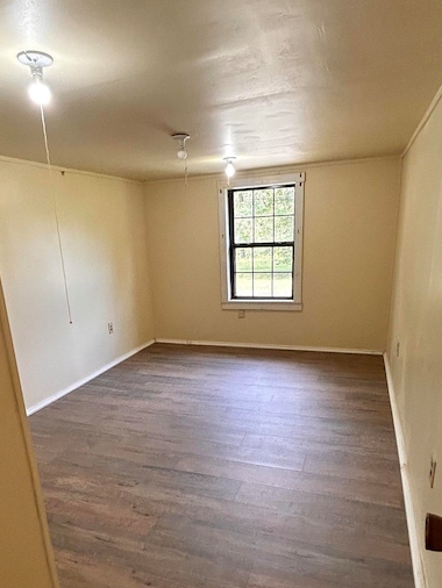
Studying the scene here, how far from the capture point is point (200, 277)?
526 cm

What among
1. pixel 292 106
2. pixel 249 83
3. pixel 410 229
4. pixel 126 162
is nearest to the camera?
pixel 249 83

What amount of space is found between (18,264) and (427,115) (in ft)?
10.6

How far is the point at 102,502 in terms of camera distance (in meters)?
2.11

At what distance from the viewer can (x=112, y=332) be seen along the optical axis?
469 centimetres

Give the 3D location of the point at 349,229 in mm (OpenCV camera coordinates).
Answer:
(1431, -673, 4639)

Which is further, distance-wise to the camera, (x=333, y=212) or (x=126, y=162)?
(x=333, y=212)

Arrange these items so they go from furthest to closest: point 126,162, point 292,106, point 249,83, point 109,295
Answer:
point 109,295
point 126,162
point 292,106
point 249,83

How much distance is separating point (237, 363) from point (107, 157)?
100 inches

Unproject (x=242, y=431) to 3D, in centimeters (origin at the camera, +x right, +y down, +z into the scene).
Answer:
(16, 111, 295)

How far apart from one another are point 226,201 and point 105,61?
3.41 metres

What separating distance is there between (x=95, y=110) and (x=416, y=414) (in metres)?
2.44

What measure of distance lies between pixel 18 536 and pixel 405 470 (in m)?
2.21

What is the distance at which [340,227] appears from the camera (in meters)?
4.67

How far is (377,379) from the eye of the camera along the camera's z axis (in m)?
3.95

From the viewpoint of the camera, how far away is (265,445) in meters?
2.73

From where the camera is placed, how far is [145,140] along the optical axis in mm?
3029

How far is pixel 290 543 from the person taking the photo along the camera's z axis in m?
1.80

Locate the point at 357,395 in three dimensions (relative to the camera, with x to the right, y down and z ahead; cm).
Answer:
(126, 97, 358)

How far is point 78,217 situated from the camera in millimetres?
4144

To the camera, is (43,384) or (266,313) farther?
(266,313)

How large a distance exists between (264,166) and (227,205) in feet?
2.09

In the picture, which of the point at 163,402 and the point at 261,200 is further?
the point at 261,200
